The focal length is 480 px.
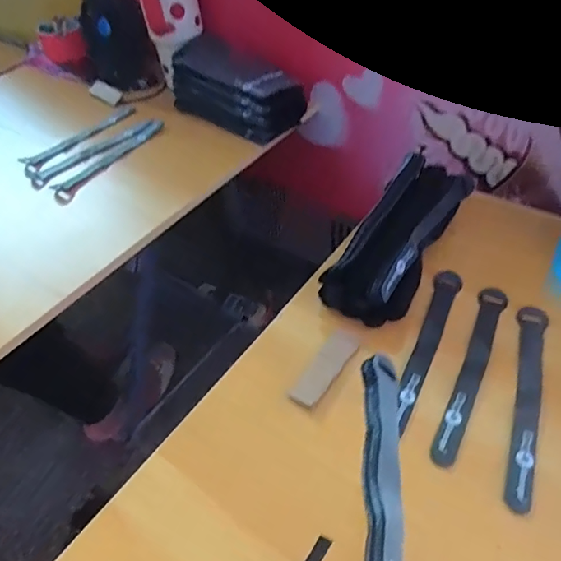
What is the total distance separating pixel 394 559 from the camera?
22.4 cm

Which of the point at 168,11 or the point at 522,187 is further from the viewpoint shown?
the point at 168,11

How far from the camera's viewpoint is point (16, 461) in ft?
3.177

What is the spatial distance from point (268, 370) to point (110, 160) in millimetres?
446

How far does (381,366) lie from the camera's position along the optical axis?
1.051 ft

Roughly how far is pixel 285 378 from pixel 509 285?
0.262 m

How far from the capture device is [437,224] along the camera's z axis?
0.535m

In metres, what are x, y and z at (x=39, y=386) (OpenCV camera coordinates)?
(-0.514, 0.226, 1.028)

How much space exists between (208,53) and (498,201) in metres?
0.518

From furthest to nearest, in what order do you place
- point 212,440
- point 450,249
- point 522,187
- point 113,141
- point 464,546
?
point 113,141 → point 522,187 → point 450,249 → point 212,440 → point 464,546

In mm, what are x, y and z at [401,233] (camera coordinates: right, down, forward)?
(127, -49, 502)

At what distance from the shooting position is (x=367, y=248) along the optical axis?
19.25 inches

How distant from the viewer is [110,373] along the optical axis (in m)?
1.086

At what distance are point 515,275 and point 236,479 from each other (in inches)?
14.33

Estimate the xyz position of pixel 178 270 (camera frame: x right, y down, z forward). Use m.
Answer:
(-0.240, -0.024, 1.128)

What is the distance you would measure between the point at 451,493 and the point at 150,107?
29.73 inches

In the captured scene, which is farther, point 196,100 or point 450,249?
point 196,100

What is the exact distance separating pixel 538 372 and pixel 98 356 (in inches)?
35.92

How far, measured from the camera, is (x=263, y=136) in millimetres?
720

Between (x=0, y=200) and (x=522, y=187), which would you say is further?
(x=0, y=200)

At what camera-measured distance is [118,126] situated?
0.807 metres

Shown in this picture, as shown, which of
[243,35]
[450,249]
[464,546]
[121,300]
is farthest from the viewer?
[121,300]

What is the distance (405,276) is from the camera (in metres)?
0.488
